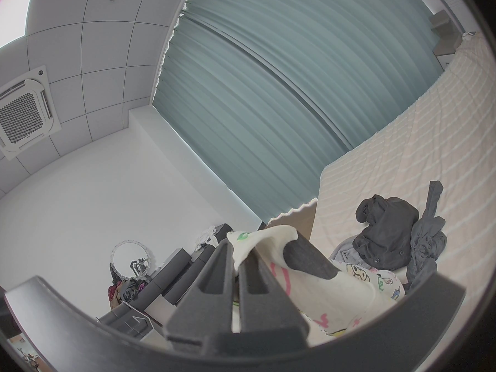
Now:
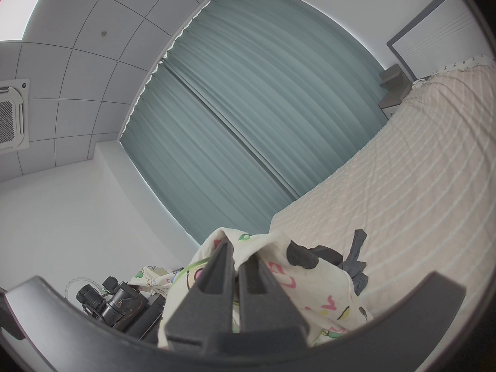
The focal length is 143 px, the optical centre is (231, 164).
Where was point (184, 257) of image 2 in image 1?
[228, 214]
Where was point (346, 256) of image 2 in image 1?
[422, 211]
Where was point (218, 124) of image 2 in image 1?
[257, 67]
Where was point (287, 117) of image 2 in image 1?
[337, 53]
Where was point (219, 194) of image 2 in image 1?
[262, 146]
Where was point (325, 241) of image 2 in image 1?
[395, 194]
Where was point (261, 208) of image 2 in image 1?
[309, 160]
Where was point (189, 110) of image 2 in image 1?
[221, 57]
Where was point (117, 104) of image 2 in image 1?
[144, 67]
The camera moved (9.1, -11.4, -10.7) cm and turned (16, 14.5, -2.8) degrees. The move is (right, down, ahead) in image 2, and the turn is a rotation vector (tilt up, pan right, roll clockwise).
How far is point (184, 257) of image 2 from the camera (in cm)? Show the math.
In image 1: (228, 214)
Lens distortion: too large to triangulate
Depth by eye ≈ 175.3 cm
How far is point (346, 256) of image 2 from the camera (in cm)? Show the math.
In image 1: (422, 211)
Lens distortion: too large to triangulate
Depth by eye ≈ 42.5 cm
